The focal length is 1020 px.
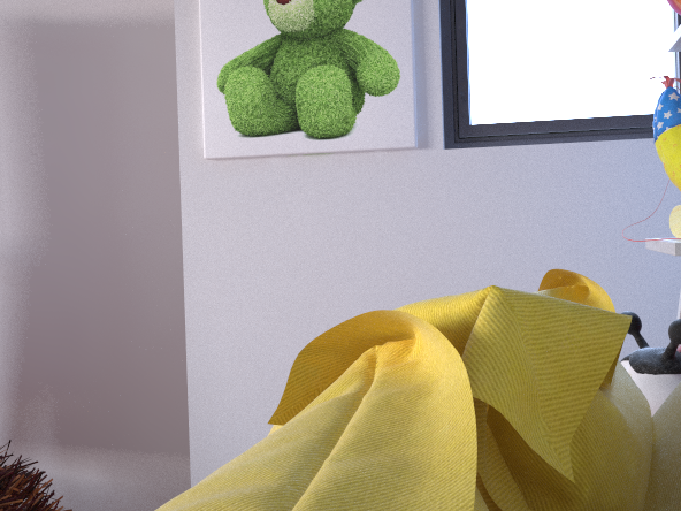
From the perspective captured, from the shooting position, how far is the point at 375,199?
2.10 meters

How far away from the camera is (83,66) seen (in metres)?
2.60

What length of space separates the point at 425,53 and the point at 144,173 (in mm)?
862

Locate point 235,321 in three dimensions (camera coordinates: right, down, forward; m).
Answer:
(-0.22, 0.14, 2.16)

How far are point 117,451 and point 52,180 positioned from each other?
2.40ft

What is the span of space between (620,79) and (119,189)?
1.25 metres

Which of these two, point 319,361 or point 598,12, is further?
point 598,12

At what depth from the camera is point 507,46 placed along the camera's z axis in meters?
2.10

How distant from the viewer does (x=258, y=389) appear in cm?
216

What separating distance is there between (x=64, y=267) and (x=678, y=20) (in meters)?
1.57

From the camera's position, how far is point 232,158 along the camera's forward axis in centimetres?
215

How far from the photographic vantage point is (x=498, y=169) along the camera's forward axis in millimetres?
2054

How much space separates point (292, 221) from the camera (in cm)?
213

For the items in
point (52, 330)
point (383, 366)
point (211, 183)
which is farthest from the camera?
point (52, 330)

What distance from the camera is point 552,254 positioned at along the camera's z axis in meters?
2.04

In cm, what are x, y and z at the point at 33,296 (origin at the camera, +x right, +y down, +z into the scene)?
(-81, 11, 264)

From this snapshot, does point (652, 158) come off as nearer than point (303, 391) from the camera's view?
No

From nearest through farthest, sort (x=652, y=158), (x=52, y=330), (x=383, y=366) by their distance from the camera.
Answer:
(x=383, y=366) → (x=652, y=158) → (x=52, y=330)

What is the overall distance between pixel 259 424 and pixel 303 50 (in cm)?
79

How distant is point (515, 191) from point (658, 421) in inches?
55.0

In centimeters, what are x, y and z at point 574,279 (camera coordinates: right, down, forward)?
(23, 2, 105)

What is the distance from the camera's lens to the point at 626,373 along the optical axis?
32.3 inches

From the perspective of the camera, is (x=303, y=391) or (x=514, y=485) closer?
(x=514, y=485)
